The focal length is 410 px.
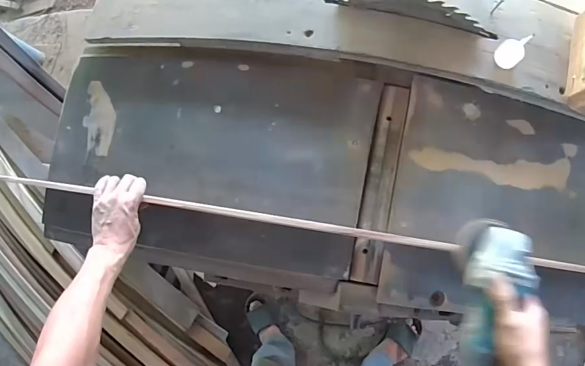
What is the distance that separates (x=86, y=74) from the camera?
2.224 feet

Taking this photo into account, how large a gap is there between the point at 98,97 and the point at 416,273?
629 millimetres

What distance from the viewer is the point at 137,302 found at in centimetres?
129.9

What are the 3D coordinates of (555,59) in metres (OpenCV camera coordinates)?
(0.419, -0.225, 0.555)

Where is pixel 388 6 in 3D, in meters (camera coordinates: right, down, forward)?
(0.129, -0.272, 0.565)

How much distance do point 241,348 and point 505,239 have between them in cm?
109.3

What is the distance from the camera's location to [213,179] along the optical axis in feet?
2.078

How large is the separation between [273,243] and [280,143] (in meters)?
0.151

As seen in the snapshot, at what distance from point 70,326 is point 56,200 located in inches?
12.95

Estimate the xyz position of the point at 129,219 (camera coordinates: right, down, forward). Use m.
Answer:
(-0.238, 0.044, 0.553)

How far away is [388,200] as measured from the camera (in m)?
0.602

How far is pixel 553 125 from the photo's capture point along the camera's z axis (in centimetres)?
58.2

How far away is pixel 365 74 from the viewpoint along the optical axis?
614 mm

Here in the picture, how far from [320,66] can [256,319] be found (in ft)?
2.983

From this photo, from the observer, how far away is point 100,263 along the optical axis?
0.493m

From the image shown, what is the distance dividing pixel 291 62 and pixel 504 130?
0.357 metres

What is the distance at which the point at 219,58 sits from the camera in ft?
2.136

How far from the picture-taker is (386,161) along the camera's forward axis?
0.609 meters
